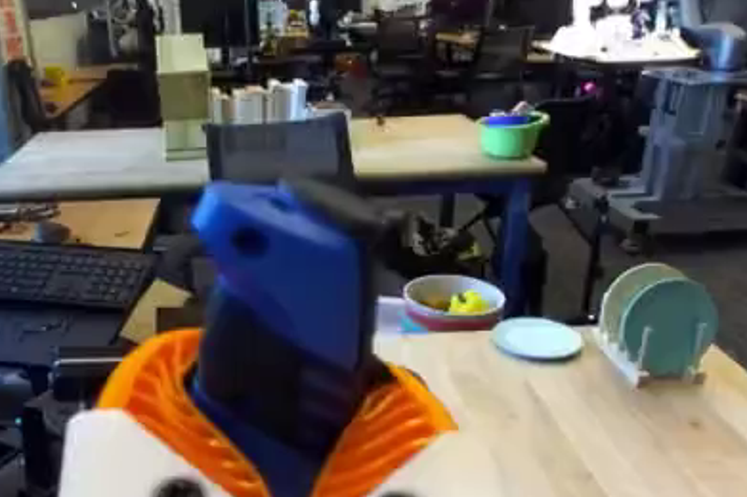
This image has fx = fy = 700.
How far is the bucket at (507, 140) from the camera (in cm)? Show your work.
Actual size ≈ 18.4 cm
Edge pixels: (479, 139), (536, 134)
Apparent size = √((536 - 479)² + (139 - 134)²) = 57 px
Depth = focal length · actual size / apparent size = 700 · 18.4 / 57 = 226.0 cm
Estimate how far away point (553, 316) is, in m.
2.77
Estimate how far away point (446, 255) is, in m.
2.48
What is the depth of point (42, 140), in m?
2.88
